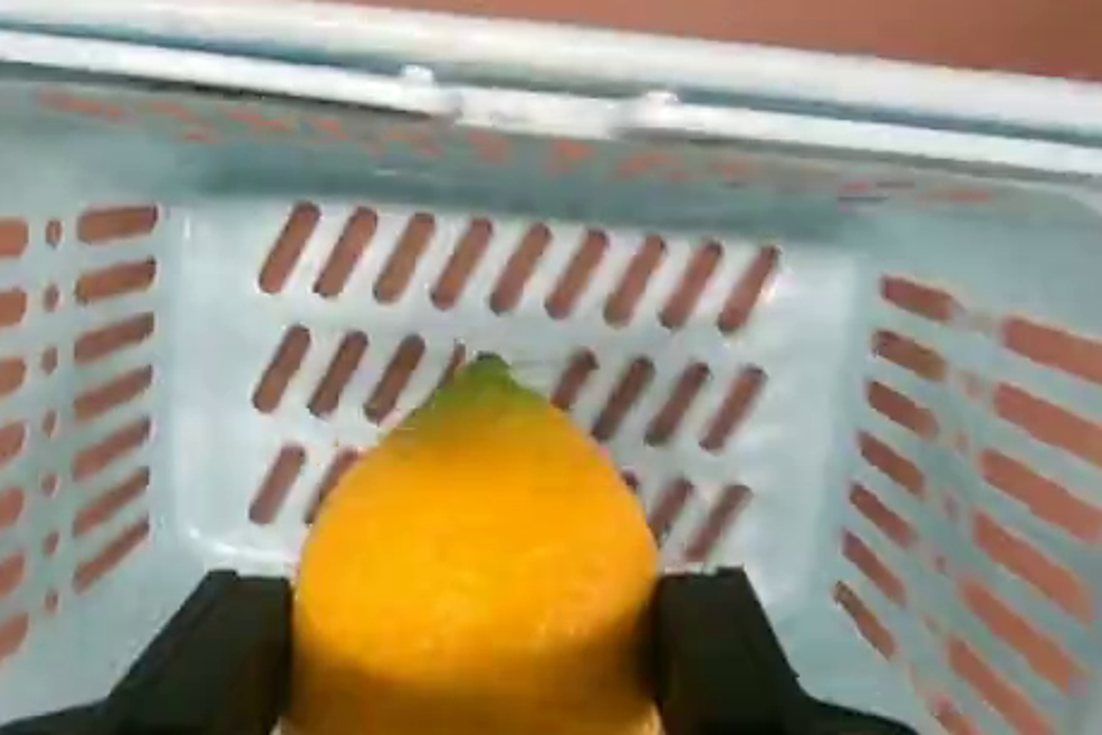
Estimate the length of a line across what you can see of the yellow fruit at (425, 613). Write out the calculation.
True size ≈ 4.9 cm
Opposite edges: (296, 613), (644, 613)
Size in pixels = 644 - 296 = 348 px
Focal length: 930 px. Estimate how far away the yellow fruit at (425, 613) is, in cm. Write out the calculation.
Distance = focal length · true size / size in pixels = 930 · 4.9 / 348 = 13.1 cm
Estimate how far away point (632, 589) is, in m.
0.132
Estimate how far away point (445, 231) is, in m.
0.349
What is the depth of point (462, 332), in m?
0.356
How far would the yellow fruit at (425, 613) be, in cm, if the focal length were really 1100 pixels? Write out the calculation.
Distance = focal length · true size / size in pixels = 1100 · 4.9 / 348 = 15.5 cm
